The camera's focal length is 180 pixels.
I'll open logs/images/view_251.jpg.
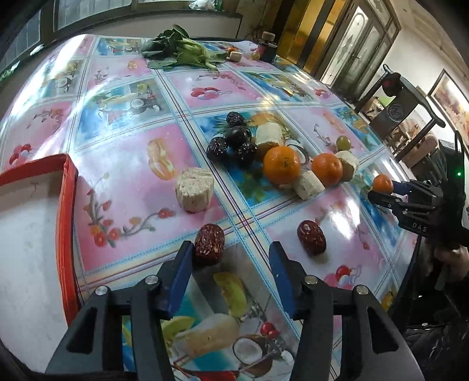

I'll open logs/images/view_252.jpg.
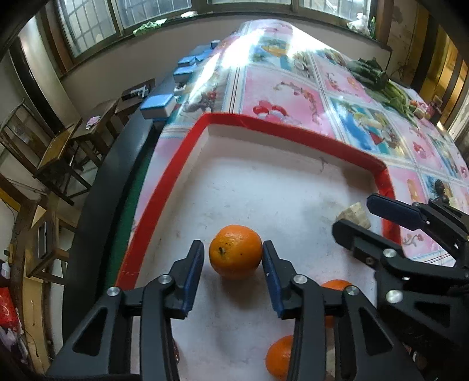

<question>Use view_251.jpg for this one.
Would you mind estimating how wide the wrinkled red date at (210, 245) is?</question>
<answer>0.019 m</answer>
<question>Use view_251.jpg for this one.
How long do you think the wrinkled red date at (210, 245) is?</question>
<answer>0.029 m</answer>
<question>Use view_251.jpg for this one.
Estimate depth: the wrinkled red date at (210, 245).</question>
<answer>0.110 m</answer>
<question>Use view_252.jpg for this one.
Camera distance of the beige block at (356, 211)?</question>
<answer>0.118 m</answer>
